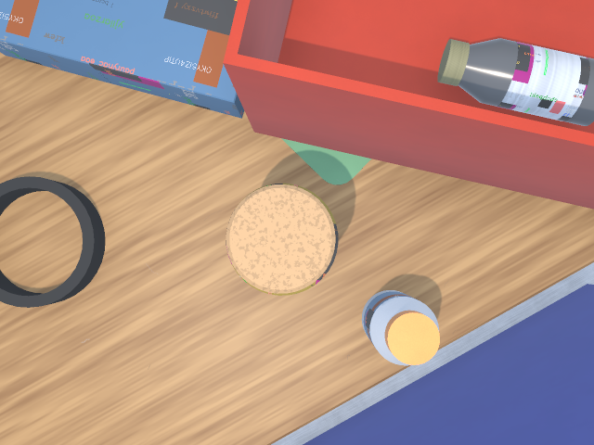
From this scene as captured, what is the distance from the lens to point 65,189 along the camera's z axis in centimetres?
42.7

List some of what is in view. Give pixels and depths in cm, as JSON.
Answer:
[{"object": "bottle", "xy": [522, 78], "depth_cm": 40.1}, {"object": "jar", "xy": [282, 239], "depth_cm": 31.0}]

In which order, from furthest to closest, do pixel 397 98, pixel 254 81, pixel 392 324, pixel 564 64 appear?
pixel 564 64 > pixel 392 324 > pixel 254 81 > pixel 397 98

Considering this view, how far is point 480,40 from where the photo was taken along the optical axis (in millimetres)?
447

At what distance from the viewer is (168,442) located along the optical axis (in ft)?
1.452

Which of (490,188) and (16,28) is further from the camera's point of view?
(490,188)

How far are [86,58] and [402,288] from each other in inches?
10.67

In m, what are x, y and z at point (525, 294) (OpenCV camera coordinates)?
(0.167, 0.053, 0.443)

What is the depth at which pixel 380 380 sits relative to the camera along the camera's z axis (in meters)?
0.442

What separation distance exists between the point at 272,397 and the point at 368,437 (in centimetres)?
62.8

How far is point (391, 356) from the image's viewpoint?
368 millimetres

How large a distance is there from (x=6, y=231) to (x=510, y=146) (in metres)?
0.356

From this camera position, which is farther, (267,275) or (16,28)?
(16,28)

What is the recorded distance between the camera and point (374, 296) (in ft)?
1.438

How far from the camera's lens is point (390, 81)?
1.465 feet

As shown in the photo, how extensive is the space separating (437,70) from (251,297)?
21.6 centimetres

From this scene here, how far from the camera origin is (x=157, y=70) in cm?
40.1

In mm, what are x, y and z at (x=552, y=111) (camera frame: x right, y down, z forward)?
(174, -76, 413)
